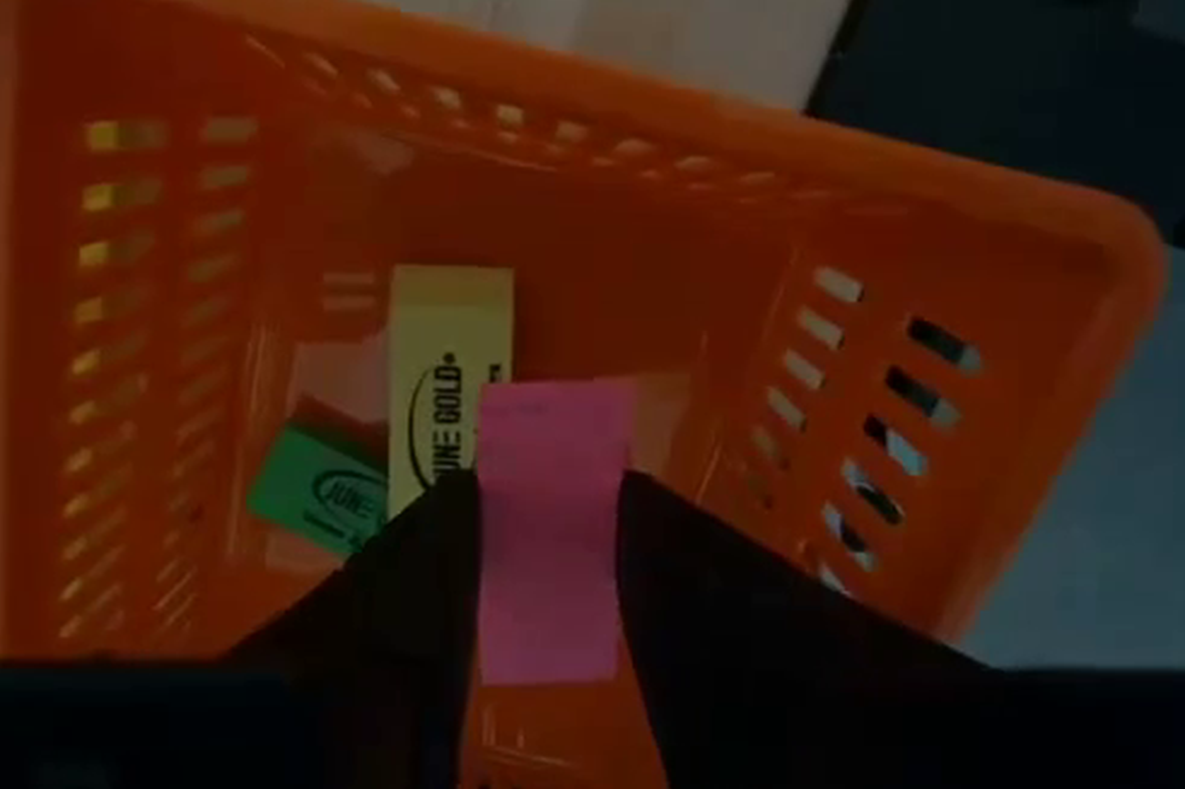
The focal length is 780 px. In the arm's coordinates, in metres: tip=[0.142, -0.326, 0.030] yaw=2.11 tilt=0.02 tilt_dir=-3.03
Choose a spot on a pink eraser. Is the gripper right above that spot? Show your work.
Pink eraser: at (549, 527)
Where the gripper would land: (555, 512)
Gap right in the image ≈ -0.001 m
Gap up in the image ≈ -0.001 m
Image right, in the arm's axes = (cos(yaw), sin(yaw)) = (cos(2.11), sin(2.11)) = (-0.513, 0.858)
Image up, in the arm's axes = (-sin(yaw), cos(yaw)) = (-0.858, -0.513)
Move = gap right × image right + gap up × image up = -0.001 × (-0.513, 0.858) + (-0.001) × (-0.858, -0.513) = (0.001, 0.000) m
Target = tip + move = (0.142, -0.326) + (0.001, 0.000) = (0.143, -0.326) m
Length of the move = √(0.001² + 0.000²) = 0.001 m
Lined up (within 0.02 m)? 0.001 < 0.02, so yes
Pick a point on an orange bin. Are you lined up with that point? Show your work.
Orange bin: at (961, 346)
Where the gripper would land: (555, 512)
Gap right in the image ≈ 0.049 m
Gap up in the image ≈ 0.025 m
Image right, in the arm's axes = (cos(yaw), sin(yaw)) = (cos(2.11), sin(2.11)) = (-0.513, 0.858)
Image up, in the arm's axes = (-sin(yaw), cos(yaw)) = (-0.858, -0.513)
Move = gap right × image right + gap up × image up = 0.049 × (-0.513, 0.858) + 0.025 × (-0.858, -0.513) = (-0.047, 0.029) m
Target = tip + move = (0.142, -0.326) + (-0.047, 0.029) = (0.095, -0.297) m
Length of the move = √((-0.047)² + 0.029²) = 0.055 m
Lined up (within 0.02 m)? 0.055 ≥ 0.02, so no
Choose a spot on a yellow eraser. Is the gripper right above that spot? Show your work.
Yellow eraser: at (447, 382)
Where the gripper would land: (555, 512)
Gap right in the image ≈ -0.016 m
Gap up in the image ≈ 0.011 m
Image right, in the arm's axes = (cos(yaw), sin(yaw)) = (cos(2.11), sin(2.11)) = (-0.513, 0.858)
Image up, in the arm's axes = (-sin(yaw), cos(yaw)) = (-0.858, -0.513)
Move = gap right × image right + gap up × image up = -0.016 × (-0.513, 0.858) + 0.011 × (-0.858, -0.513) = (-0.001, -0.019) m
Target = tip + move = (0.142, -0.326) + (-0.001, -0.019) = (0.141, -0.345) m
Length of the move = √((-0.001)² + (-0.019)²) = 0.019 m
Lined up (within 0.02 m)? 0.019 < 0.02, so yes
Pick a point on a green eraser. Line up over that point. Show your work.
Green eraser: at (322, 488)
Where the gripper would land: (555, 512)
Gap right in the image ≈ -0.039 m
Gap up in the image ≈ -0.011 m (measured in the arm's xy plane; from this camera angle, the point appears above the landing spot)
Image right, in the arm's axes = (cos(yaw), sin(yaw)) = (cos(2.11), sin(2.11)) = (-0.513, 0.858)
Image up, in the arm's axes = (-sin(yaw), cos(yaw)) = (-0.858, -0.513)
Move = gap right × image right + gap up × image up = -0.039 × (-0.513, 0.858) + (-0.011) × (-0.858, -0.513) = (0.029, -0.028) m
Target = tip + move = (0.142, -0.326) + (0.029, -0.028) = (0.171, -0.354) m
Length of the move = √(0.029² + (-0.028)²) = 0.040 m
Lined up before moving (within 0.02 m)? 0.040 ≥ 0.02, so no
